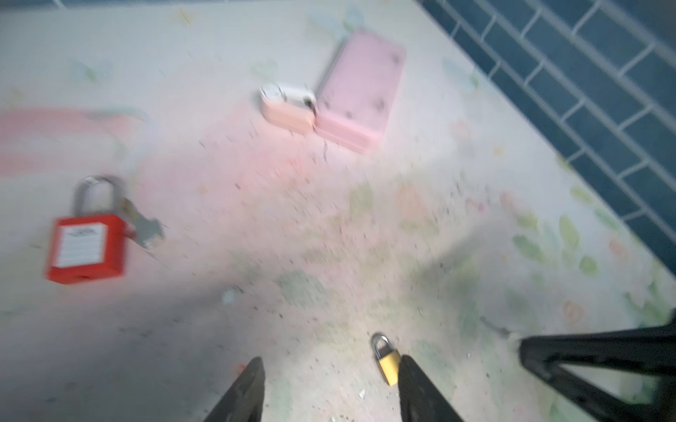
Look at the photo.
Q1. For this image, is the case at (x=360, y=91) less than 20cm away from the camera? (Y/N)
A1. N

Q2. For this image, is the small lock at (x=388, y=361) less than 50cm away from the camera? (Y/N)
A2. Y

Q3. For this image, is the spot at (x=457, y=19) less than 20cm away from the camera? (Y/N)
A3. N

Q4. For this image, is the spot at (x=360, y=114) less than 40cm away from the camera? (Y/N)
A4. Y

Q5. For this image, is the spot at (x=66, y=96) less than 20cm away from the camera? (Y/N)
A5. N

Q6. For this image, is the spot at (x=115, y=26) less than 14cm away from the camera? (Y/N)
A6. N

